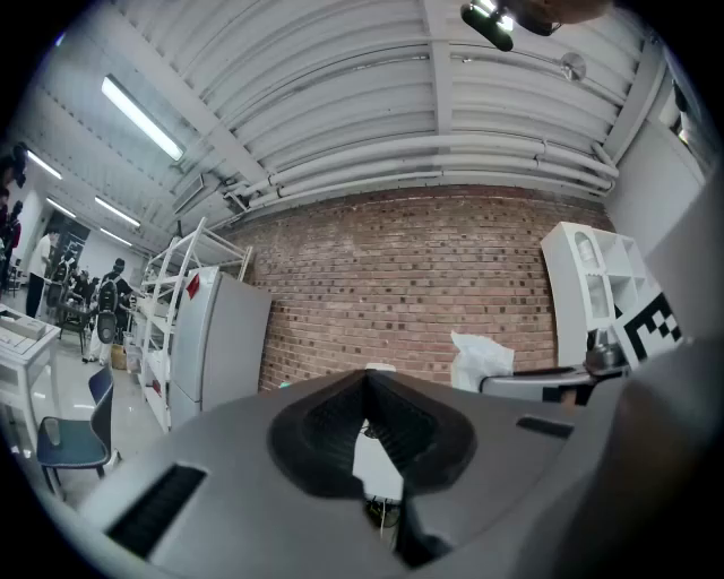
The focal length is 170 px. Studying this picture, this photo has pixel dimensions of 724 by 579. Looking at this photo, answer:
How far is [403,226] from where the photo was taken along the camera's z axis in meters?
1.250

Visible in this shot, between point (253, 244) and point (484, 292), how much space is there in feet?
7.270

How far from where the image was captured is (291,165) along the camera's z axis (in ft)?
4.945

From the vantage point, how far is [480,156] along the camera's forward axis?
962 millimetres

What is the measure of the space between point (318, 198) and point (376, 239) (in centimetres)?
84.7

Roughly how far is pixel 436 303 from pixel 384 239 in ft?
2.004

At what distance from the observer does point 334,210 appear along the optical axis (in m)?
1.493

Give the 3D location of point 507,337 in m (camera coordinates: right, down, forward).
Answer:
(0.874, 0.286, 0.842)

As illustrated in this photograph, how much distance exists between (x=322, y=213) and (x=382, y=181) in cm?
63.0

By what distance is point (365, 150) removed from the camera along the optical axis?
3.373 ft

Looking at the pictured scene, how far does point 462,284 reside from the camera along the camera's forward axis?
1.014m

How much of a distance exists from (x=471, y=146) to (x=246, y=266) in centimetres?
233.8

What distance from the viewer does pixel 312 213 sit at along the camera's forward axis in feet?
5.141

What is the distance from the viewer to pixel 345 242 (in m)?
1.348

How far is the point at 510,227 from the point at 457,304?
77.3 cm

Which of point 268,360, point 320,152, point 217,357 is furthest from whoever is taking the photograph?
point 320,152

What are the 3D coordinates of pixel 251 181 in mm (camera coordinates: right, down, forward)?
(-1212, -1183, 1456)

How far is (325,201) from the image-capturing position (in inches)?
61.86

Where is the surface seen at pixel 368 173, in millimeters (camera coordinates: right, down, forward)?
(33, -944, 1210)

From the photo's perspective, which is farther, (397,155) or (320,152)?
(320,152)

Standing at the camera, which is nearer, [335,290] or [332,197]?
[335,290]

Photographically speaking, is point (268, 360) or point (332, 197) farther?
point (332, 197)

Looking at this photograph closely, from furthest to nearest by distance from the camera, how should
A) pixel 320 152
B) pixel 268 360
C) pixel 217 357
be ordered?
pixel 320 152, pixel 268 360, pixel 217 357
